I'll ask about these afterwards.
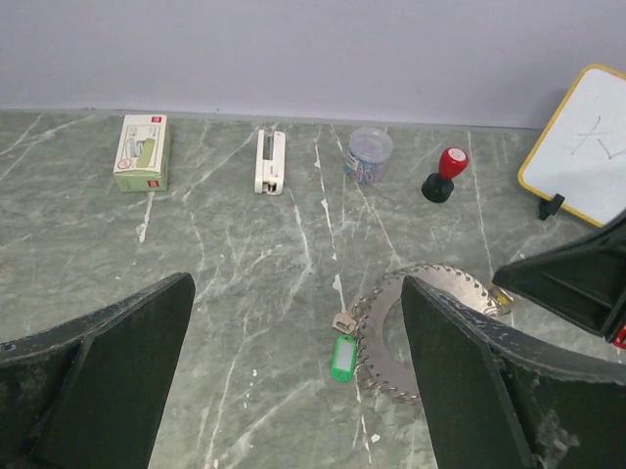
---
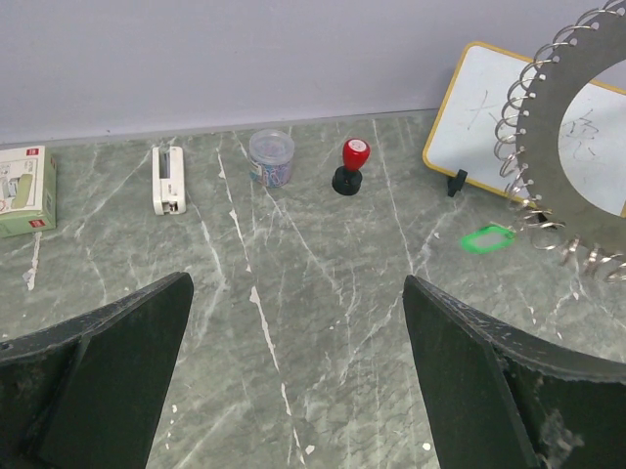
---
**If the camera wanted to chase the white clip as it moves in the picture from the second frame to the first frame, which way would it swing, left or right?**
Right.

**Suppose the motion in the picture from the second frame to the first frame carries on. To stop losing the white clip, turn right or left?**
Right.

